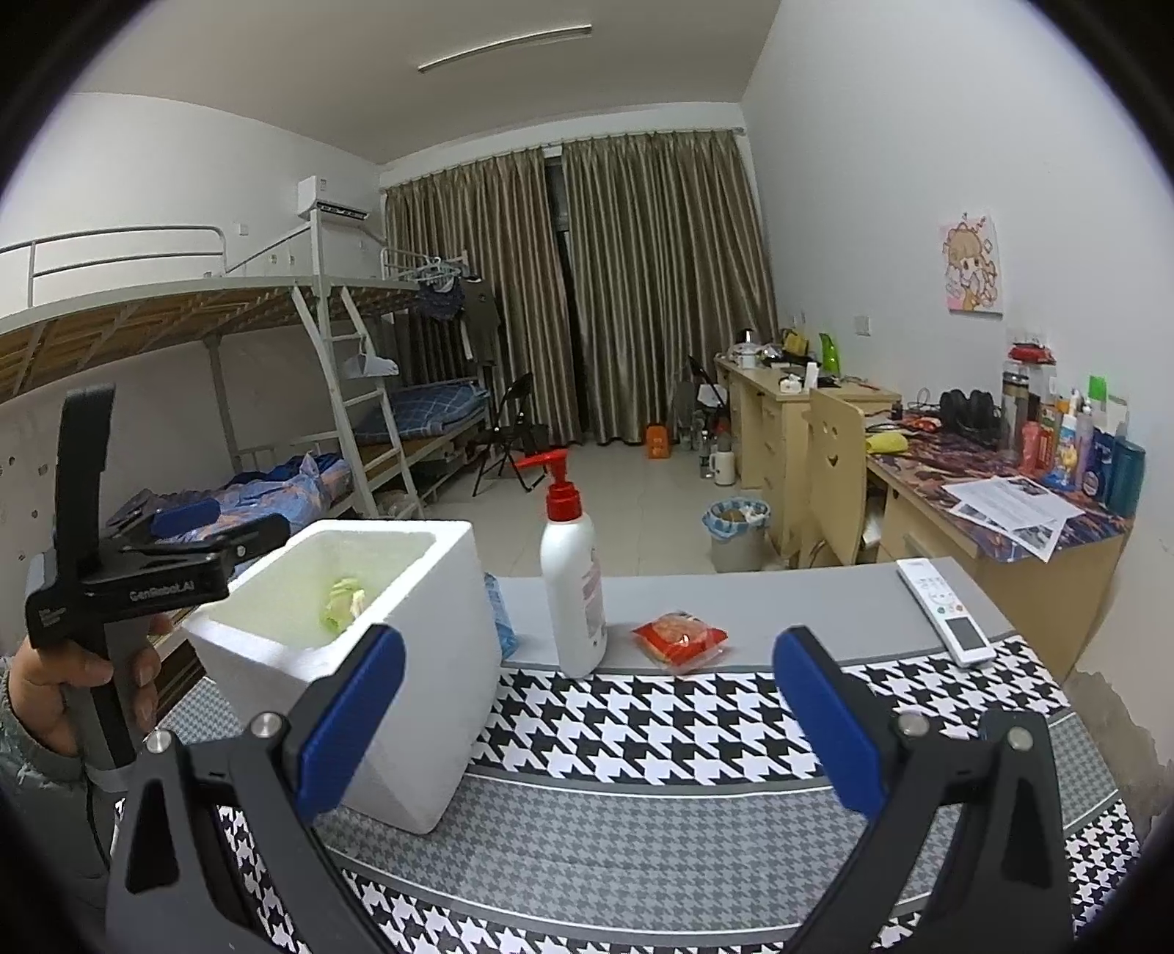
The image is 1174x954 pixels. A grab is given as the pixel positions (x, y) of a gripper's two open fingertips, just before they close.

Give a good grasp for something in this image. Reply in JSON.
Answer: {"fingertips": [[638, 654], [733, 644]]}

